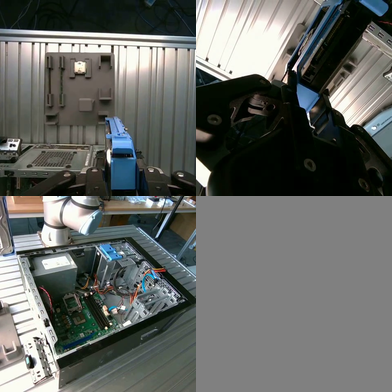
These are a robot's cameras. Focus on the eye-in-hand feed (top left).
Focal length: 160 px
**How far back from the lens is the disk at (119, 163) (metres)? Number only.**
0.130

**From where this photo was taken, how far away is pixel (80, 94) (metres)? Number only.**
0.488

**How far off is the grey fixture plate at (80, 90) from the disk at (119, 163) (metres)? Number only.**
0.371

**Between pixel (135, 33) and the grey fixture plate at (80, 90), what's closest to the camera?**
grey fixture plate at (80, 90)

**What distance is there between pixel (167, 108) and pixel (135, 33) (metres)? Number only.**
0.984

